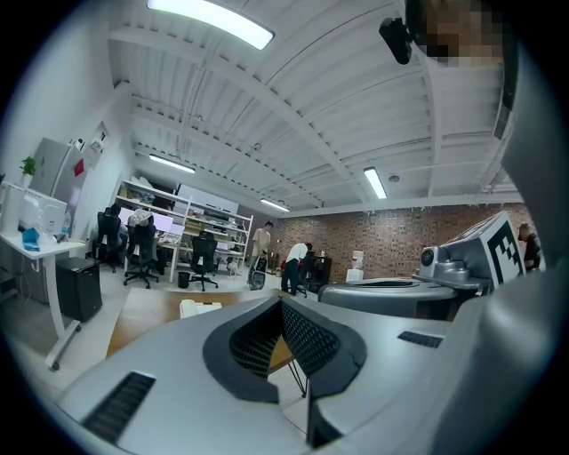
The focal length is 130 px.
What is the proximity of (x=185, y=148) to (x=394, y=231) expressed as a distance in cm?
530.6

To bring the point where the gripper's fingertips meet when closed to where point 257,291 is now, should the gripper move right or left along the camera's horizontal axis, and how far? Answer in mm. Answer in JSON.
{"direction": "left", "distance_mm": 199}

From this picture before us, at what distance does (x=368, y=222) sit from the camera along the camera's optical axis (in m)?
3.17

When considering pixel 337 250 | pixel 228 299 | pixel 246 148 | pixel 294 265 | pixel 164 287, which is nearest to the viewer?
pixel 228 299

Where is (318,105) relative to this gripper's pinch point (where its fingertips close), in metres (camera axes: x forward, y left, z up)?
(1.231, -0.445, 1.598)

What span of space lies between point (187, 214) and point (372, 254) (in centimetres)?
472.0

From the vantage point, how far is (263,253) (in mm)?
3192

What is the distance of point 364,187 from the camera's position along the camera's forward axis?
117.05 inches

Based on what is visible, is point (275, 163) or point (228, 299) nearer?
point (228, 299)

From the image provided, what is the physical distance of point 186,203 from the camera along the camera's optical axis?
3164mm

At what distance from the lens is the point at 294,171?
301.2cm

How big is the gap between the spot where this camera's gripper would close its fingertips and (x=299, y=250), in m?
3.04

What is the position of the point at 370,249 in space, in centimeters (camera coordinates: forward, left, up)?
(297.4, -216.7, -58.9)

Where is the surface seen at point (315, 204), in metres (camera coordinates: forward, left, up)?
(4.347, -1.058, 0.696)

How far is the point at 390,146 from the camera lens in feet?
5.32

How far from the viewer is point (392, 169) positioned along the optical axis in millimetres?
2084

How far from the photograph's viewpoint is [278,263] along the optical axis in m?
5.15

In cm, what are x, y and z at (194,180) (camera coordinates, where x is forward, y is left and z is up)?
(347.6, 266.5, 134.8)

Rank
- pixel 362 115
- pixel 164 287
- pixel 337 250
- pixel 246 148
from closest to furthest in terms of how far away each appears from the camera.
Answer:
pixel 362 115, pixel 164 287, pixel 246 148, pixel 337 250

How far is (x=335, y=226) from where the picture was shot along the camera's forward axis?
12.605ft

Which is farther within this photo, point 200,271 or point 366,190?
point 366,190

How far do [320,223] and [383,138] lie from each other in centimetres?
302.2

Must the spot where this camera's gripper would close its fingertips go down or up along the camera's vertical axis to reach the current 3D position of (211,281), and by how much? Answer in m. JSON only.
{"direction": "down", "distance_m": 1.118}

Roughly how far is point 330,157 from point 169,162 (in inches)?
132.87

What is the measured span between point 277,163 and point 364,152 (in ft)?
5.74

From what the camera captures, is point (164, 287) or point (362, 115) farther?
point (164, 287)

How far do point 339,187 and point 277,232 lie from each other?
316.2 centimetres
